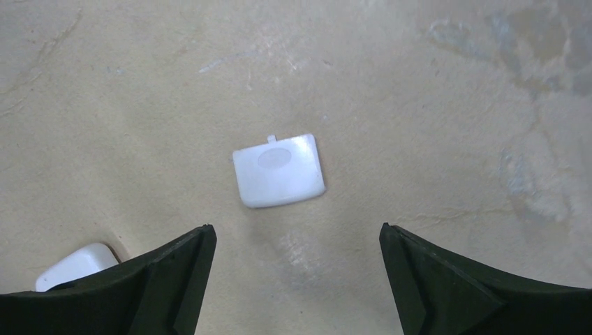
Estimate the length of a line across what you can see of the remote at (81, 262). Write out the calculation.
Physical size ~ 5.1 cm
Edge pixels: (35, 281), (110, 251)
Apparent size = sqrt((110 - 35)**2 + (281 - 251)**2) = 81 px
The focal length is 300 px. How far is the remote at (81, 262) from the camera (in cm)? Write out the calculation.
Distance from the camera = focal length * physical size / apparent size = 300 * 5.1 / 81 = 18.9 cm
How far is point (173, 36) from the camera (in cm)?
17.5
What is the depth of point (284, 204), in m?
0.17
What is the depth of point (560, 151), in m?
0.15
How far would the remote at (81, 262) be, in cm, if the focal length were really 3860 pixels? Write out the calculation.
Distance from the camera = focal length * physical size / apparent size = 3860 * 5.1 / 81 = 243.0 cm
